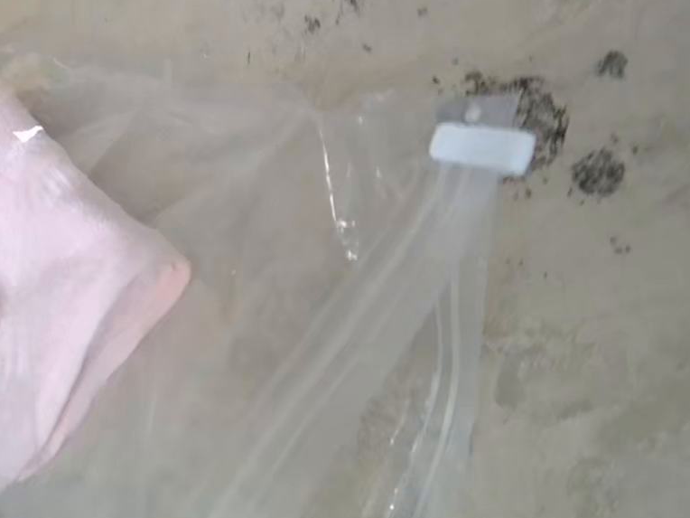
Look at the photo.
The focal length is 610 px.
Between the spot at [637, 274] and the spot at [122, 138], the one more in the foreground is the spot at [637, 274].
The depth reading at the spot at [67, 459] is two hundred eighty-five millimetres.
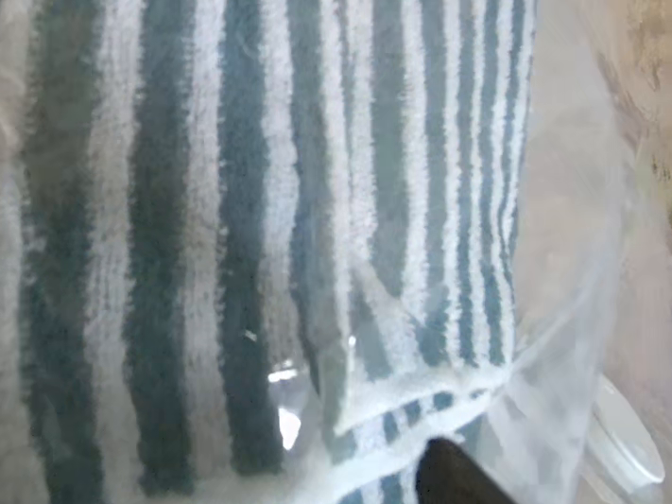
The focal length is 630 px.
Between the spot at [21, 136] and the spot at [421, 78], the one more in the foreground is the spot at [21, 136].
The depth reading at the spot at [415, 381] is one hundred fifty millimetres.
